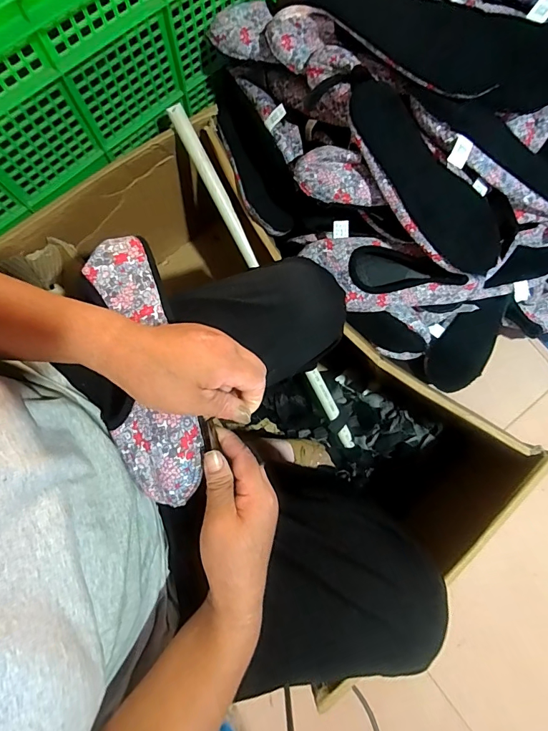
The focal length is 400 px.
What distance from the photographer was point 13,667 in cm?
22.8

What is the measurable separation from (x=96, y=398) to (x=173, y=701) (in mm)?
256

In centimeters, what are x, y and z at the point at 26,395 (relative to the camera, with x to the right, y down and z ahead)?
(-20.9, 2.5, 33.5)

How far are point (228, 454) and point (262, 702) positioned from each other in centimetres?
73.1

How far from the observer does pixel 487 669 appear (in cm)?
84.2

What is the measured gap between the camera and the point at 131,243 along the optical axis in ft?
1.255

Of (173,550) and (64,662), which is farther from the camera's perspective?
(173,550)

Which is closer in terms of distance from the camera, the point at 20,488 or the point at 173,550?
the point at 20,488

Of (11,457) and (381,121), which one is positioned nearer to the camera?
(11,457)

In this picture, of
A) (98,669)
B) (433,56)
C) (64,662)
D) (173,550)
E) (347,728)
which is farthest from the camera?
(347,728)

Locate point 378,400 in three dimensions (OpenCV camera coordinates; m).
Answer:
(0.201, 0.065, 0.781)

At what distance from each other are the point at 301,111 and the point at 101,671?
67.2 centimetres

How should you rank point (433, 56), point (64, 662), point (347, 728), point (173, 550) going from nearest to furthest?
point (64, 662), point (173, 550), point (433, 56), point (347, 728)

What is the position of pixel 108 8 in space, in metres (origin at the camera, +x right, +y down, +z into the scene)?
(-0.191, -0.410, 0.428)

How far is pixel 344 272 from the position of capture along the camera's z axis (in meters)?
0.532

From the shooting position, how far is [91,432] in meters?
0.359

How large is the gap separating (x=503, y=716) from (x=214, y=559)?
0.898m

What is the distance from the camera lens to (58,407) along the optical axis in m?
0.345

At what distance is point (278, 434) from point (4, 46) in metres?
0.700

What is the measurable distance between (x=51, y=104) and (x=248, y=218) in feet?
0.940

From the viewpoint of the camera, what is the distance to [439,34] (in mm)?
472

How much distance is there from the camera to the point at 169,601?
16.21 inches

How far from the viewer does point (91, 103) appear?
50.9cm
